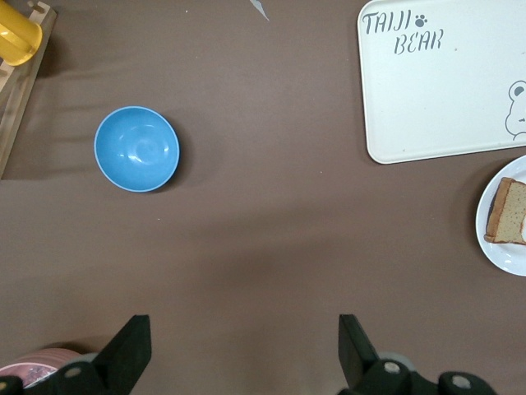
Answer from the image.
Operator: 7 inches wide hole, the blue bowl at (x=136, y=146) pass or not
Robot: Yes
